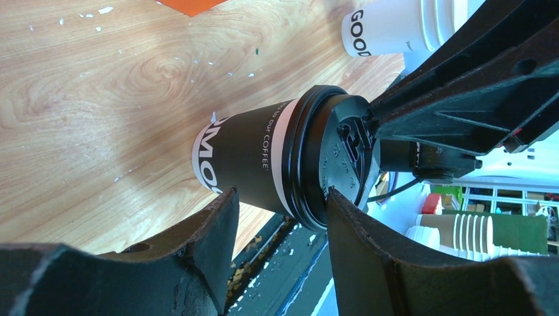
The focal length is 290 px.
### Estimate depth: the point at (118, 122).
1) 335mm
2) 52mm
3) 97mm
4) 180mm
4)

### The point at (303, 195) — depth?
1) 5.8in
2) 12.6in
1)

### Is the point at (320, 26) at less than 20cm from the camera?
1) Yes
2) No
2)

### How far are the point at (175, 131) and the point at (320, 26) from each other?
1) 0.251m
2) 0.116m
1)

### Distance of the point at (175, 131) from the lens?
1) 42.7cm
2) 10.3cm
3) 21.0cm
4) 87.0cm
3)

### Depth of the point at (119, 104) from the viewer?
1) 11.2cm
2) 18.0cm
2)

